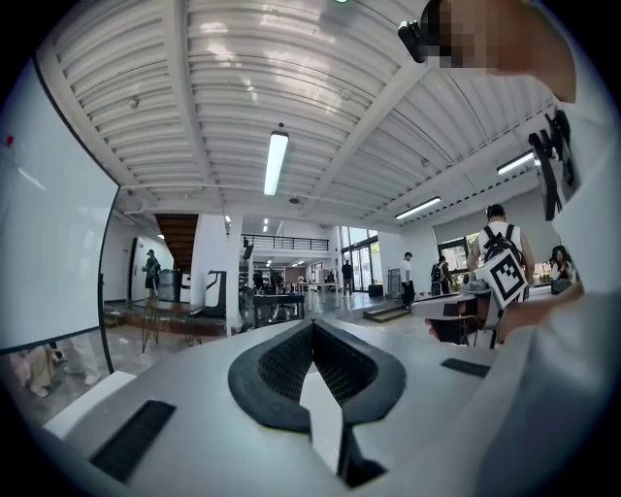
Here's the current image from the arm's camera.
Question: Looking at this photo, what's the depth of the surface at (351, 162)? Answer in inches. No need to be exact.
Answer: That's 81in.

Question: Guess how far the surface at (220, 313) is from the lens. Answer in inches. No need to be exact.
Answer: Looks like 112in.

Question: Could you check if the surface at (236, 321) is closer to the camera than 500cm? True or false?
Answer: true

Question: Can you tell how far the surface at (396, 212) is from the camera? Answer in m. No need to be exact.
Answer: Maybe 3.72m.

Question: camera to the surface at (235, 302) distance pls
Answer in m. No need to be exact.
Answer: It's 2.73m away.

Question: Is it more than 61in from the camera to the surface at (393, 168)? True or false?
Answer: true

